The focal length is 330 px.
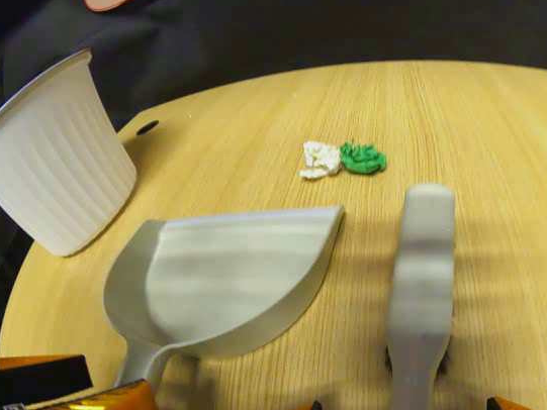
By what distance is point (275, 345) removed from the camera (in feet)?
0.632

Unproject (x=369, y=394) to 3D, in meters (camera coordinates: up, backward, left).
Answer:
(-0.120, -0.147, -0.047)

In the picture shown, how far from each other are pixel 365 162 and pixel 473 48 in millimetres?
369

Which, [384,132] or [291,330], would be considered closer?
[291,330]

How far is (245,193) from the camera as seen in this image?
12.97 inches

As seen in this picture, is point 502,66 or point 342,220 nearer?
point 342,220

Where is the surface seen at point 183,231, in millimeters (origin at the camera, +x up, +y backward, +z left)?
(-25, -303, 87)

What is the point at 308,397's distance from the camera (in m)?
0.160

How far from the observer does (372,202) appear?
0.867 feet

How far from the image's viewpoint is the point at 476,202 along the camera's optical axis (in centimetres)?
22.8

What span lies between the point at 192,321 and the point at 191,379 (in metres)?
0.049

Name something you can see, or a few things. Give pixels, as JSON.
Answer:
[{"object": "broom", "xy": [419, 297]}]

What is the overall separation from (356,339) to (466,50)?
537mm

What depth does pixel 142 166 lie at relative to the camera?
471 millimetres

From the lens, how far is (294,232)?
0.845ft

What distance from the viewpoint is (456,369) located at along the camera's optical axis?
137 mm

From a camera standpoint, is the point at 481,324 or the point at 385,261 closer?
the point at 481,324

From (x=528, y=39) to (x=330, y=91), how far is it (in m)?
0.350
